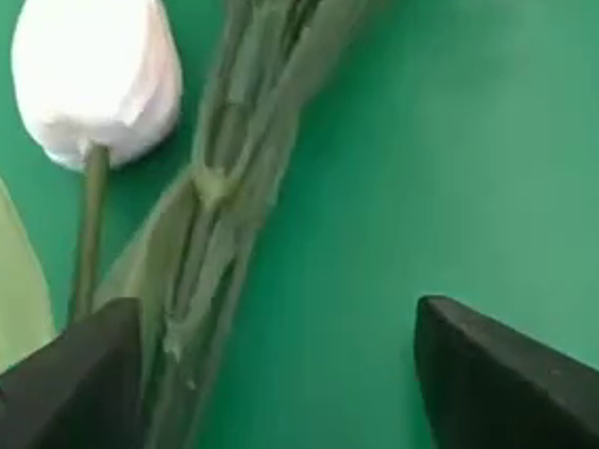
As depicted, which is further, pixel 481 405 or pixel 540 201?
pixel 540 201

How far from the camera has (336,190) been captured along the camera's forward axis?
0.135m

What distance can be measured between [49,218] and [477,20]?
0.323ft

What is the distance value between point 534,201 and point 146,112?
73 mm

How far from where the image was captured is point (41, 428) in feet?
0.203

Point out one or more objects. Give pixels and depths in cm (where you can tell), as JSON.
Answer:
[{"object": "white bud", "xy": [95, 53], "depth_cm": 12.8}, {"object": "green stems", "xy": [243, 138]}]

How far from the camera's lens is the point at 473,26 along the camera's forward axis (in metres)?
0.147

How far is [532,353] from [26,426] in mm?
59

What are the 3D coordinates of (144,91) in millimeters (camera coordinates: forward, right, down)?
(128, -30, -26)

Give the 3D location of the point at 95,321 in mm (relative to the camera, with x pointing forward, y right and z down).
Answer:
(91, -28, 13)

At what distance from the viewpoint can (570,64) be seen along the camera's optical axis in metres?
0.140

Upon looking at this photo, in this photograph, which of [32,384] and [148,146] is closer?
[32,384]

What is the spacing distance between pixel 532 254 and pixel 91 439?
0.275 ft

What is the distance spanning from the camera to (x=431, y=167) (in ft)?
0.440

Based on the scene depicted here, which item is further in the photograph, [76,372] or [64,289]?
[64,289]

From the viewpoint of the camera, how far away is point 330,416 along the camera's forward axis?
0.117 meters

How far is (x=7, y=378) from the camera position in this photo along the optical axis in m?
0.074

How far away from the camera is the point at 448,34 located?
0.483 ft
